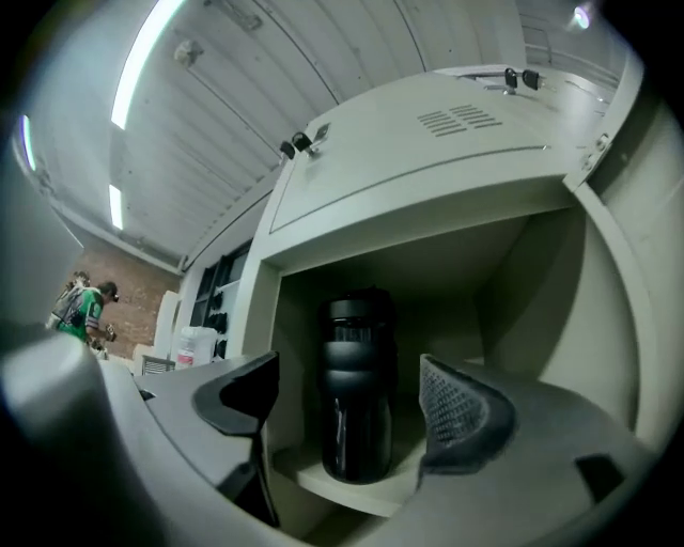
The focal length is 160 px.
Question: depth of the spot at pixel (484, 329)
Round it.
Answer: I'd say 31 cm.

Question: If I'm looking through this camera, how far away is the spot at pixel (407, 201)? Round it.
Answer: It's roughly 9 cm from the lens.

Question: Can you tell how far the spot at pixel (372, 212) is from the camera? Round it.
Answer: That's 10 cm.

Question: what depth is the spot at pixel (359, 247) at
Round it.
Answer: Approximately 13 cm.

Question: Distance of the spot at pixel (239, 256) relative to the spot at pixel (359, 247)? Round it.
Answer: Estimated: 288 cm.

